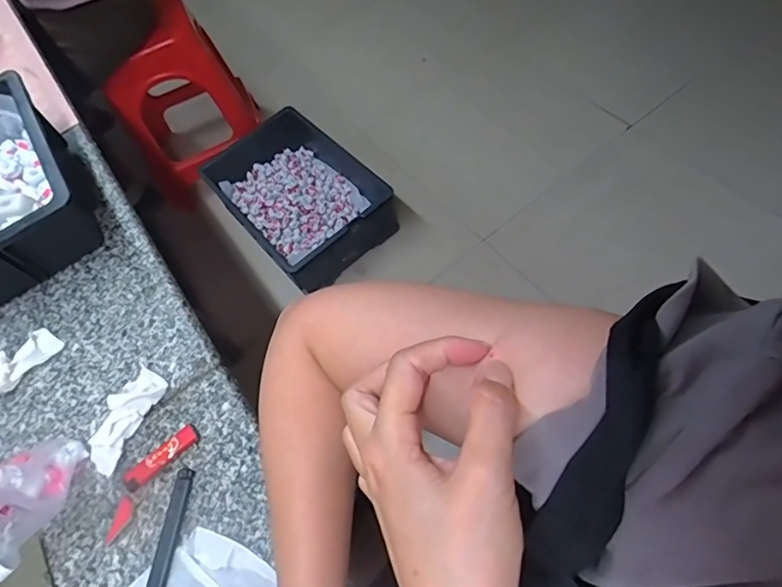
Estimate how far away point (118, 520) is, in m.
0.43
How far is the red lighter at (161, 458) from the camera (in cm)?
45.1
